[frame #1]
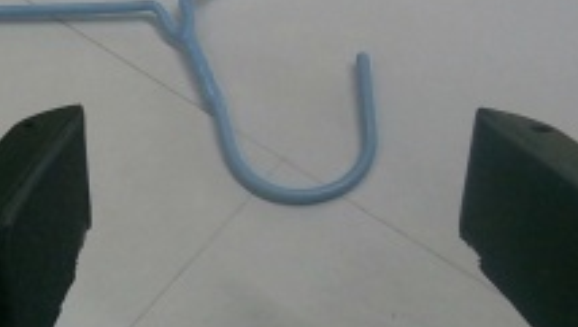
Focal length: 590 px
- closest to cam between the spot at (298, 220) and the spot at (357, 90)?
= spot at (298, 220)
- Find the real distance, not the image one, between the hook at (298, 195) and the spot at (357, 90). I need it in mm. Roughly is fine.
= 48
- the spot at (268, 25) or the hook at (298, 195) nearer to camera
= hook at (298, 195)
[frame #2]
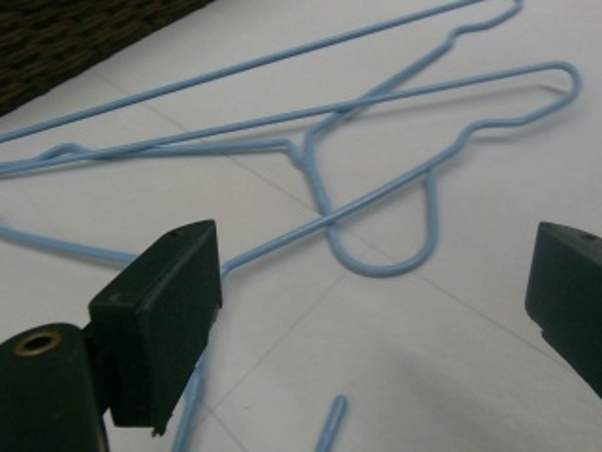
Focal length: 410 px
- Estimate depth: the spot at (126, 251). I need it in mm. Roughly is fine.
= 207
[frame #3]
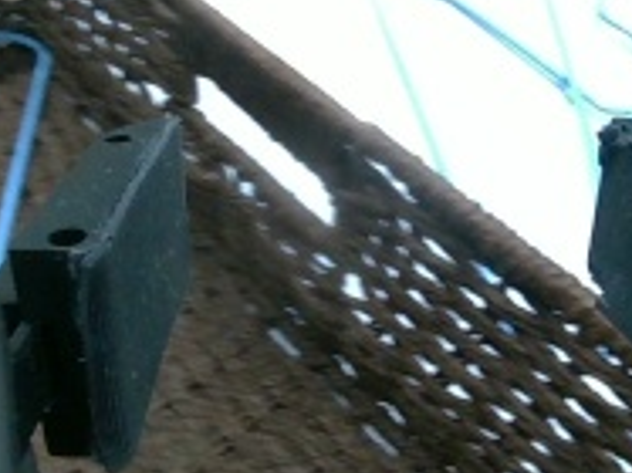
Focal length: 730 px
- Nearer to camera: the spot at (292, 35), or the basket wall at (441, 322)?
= basket wall at (441, 322)
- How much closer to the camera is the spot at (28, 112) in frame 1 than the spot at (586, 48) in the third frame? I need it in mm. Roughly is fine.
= 240
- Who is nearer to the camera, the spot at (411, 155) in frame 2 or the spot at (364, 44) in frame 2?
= spot at (411, 155) in frame 2
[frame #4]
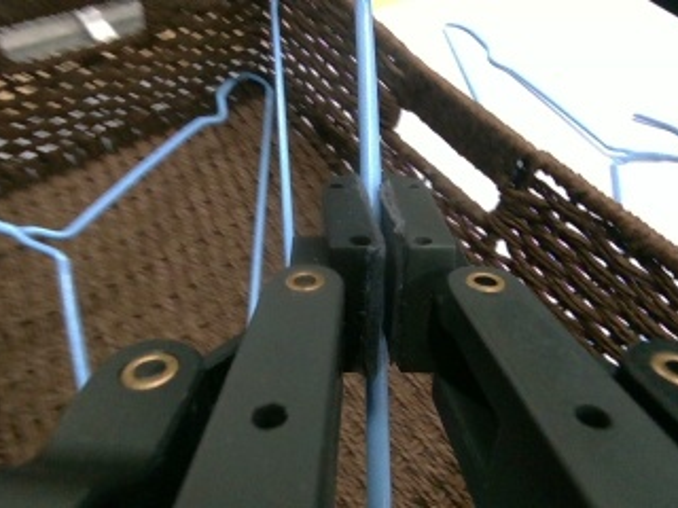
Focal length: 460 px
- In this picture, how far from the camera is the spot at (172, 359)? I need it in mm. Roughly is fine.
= 66
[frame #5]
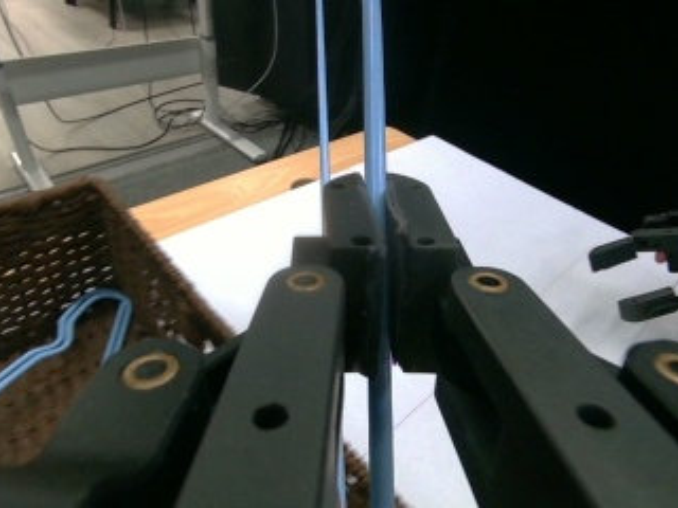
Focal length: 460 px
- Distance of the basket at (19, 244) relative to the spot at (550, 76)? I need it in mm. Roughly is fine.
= 1139
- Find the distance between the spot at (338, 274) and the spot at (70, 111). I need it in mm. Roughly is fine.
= 2400
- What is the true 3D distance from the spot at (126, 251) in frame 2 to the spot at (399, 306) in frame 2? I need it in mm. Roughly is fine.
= 134
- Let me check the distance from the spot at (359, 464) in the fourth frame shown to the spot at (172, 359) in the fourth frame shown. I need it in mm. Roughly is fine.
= 184
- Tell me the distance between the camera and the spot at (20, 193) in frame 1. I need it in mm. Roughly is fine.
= 69
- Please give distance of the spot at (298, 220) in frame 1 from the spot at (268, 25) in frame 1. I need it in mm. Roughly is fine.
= 82
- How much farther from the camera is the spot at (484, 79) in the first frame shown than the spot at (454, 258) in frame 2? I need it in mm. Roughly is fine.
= 40
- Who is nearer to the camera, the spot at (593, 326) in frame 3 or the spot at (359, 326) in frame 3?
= spot at (593, 326) in frame 3
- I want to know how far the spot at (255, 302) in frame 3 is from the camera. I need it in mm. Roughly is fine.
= 291
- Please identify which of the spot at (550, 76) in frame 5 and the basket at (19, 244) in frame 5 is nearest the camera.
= basket at (19, 244) in frame 5
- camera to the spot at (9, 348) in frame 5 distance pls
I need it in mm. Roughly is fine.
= 349
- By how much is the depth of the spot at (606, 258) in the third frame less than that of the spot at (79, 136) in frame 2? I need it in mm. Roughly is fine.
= 163
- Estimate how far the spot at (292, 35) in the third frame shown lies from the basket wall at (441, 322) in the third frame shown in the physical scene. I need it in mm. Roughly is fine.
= 251
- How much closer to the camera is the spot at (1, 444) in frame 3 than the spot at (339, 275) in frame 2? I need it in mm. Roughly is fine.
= 116
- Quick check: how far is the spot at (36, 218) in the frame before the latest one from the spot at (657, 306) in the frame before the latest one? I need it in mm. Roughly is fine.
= 332
